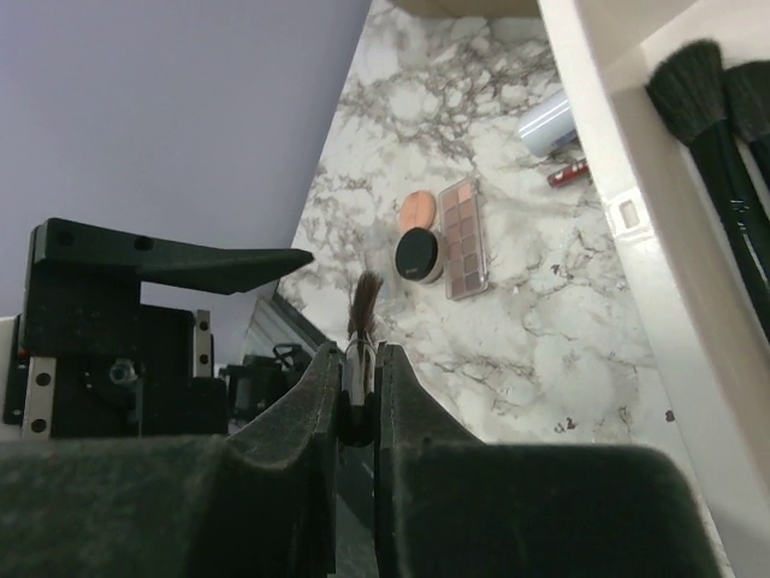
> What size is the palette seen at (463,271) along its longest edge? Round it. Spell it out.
Thirteen centimetres
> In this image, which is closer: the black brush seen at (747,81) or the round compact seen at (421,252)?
The black brush
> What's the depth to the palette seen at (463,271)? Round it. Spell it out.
Fifty-one centimetres
